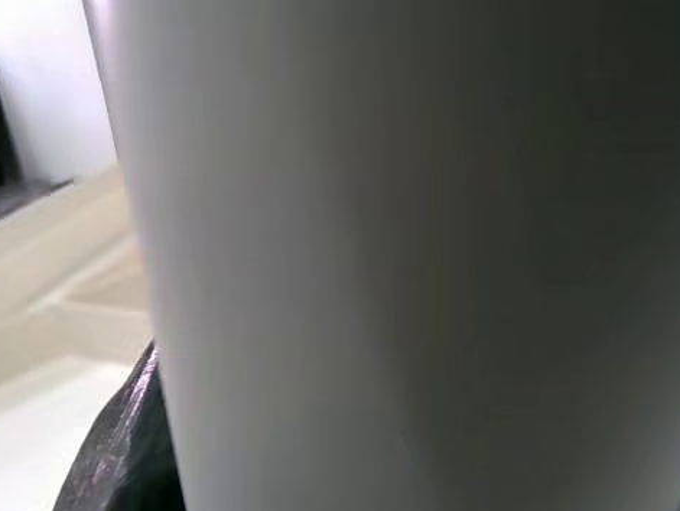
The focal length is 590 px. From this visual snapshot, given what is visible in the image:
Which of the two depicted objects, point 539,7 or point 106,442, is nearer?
point 539,7

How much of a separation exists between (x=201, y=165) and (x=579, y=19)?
2.9 cm

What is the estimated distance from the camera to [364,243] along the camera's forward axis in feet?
0.145

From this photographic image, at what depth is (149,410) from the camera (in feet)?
0.205

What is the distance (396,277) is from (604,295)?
0.053ft

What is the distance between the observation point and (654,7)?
3.8 cm

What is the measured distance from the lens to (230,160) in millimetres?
44

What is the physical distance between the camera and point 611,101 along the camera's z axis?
0.131 feet

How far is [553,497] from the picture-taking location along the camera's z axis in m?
0.056

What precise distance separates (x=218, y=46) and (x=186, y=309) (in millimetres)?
24

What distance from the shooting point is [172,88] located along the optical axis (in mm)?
44

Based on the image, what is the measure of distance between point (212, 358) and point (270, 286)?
0.036ft

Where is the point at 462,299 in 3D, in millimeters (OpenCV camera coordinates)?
(9, 3, 46)

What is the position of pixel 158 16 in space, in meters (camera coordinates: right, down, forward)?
(-0.013, -0.018, 0.041)

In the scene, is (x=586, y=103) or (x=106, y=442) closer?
(x=586, y=103)

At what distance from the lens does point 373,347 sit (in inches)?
1.88

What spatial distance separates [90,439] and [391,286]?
0.041 metres

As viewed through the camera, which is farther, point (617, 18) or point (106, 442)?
point (106, 442)

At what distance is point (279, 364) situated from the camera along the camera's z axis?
0.050 metres

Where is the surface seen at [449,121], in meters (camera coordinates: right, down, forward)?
(0.007, -0.009, 0.040)

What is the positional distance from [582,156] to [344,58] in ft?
0.059
